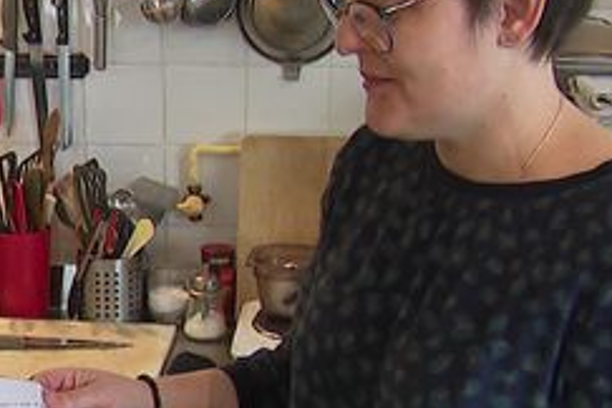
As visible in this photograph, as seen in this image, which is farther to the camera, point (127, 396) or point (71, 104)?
point (71, 104)

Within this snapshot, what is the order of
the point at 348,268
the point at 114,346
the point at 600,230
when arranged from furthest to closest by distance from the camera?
the point at 114,346
the point at 348,268
the point at 600,230

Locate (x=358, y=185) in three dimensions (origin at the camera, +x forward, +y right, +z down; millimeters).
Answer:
(1042, 42, -15)

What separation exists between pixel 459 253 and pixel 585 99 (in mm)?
814

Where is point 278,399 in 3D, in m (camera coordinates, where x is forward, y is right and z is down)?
(1.16, -0.03, 0.18)

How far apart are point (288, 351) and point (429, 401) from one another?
301mm

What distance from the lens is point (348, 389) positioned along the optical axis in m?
0.97

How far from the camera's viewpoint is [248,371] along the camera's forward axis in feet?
3.83

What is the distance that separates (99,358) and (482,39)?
948 mm

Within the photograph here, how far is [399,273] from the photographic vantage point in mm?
959

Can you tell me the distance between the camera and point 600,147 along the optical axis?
2.94 ft

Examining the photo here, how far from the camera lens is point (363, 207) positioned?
40.1 inches

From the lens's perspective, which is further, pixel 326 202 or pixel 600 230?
pixel 326 202

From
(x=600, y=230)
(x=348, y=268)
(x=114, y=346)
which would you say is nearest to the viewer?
(x=600, y=230)

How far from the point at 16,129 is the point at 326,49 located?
0.49 meters

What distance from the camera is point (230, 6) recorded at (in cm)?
184

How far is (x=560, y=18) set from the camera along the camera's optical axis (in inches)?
34.5

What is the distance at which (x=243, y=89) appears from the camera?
1885 millimetres

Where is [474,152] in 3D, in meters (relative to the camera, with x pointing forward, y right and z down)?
(0.92, 0.12, -0.04)

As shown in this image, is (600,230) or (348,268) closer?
(600,230)

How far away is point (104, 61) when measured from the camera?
1.88 meters

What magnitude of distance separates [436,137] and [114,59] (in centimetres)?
105

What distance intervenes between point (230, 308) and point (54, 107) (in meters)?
0.41
